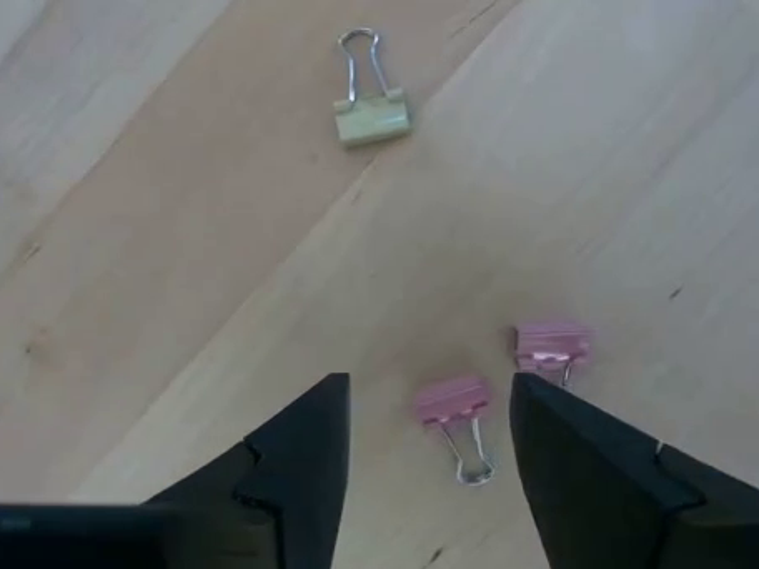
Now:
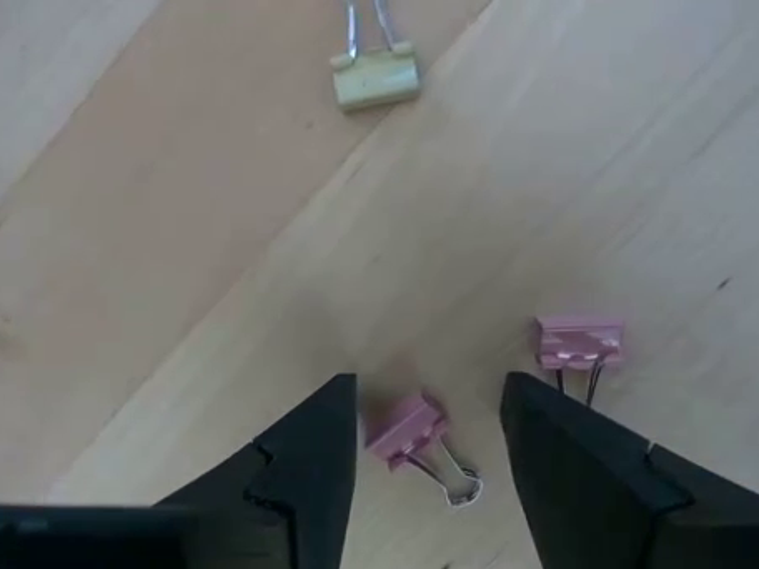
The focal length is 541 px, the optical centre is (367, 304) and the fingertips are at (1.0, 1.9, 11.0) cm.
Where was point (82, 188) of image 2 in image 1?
[114, 217]
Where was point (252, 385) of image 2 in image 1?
[265, 385]
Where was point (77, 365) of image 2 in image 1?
[107, 371]
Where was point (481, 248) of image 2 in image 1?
[465, 266]
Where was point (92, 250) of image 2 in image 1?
[121, 271]
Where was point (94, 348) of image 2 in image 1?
[122, 357]
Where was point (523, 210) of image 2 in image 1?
[497, 235]
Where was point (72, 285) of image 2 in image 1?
[103, 302]
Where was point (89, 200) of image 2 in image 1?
[119, 227]
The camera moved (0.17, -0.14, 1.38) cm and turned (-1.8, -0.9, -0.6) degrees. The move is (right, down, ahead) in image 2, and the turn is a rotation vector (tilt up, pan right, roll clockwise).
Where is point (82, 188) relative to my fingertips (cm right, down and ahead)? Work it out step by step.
Same point in image 1: (114, 217)
Lens distortion: small
Corrected for the turn = (114, 217) rotated by (1.8, 0.9, 0.6) degrees = (124, 198)
Parallax in x = 124 − 82 = 42 px
Pixels from centre = 124 − 367 = -243 px
Depth = (focal length × move right − pixels from centre × move ahead) / parallax = (541 × 0.17 − (-243) × 1.38) / 42 = (91.97 − (-335.34)) / 42 = 427.31 / 42 = 10.2 cm
Right of the camera = (x − centre x) × depth / focal length = (82 − 367) × 10.2 / 541 = -5.4 cm
Down from the camera = (y − centre y) × depth / focal length = (188 − 304) × 10.2 / 541 = -2.2 cm
Offset = (right, down, depth) − fingertips = (-5.4, -2.2, 10.2) − (1.0, 1.9, 11.0) = (-6.4, -4.1, -0.8) cm
Between the fingers? no
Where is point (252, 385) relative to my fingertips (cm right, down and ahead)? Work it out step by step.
Same point in image 1: (265, 385)
Lens distortion: small
Corrected for the turn = (265, 385) rotated by (1.8, 0.9, 0.6) degrees = (273, 366)
Parallax in x = 273 − 252 = 21 px
Pixels from centre = 273 − 367 = -94 px
Depth = (focal length × move right − pixels from centre × move ahead) / parallax = (541 × 0.17 − (-94) × 1.38) / 21 = (91.97 − (-129.72)) / 21 = 221.69 / 21 = 10.6 cm
Right of the camera = (x − centre x) × depth / focal length = (252 − 367) × 10.6 / 541 = -2.3 cm
Down from the camera = (y − centre y) × depth / focal length = (385 − 304) × 10.6 / 541 = 1.6 cm
Offset = (right, down, depth) − fingertips = (-2.3, 1.6, 10.6) − (1.0, 1.9, 11.0) = (-3.3, -0.3, -0.4) cm
Between the fingers? maybe
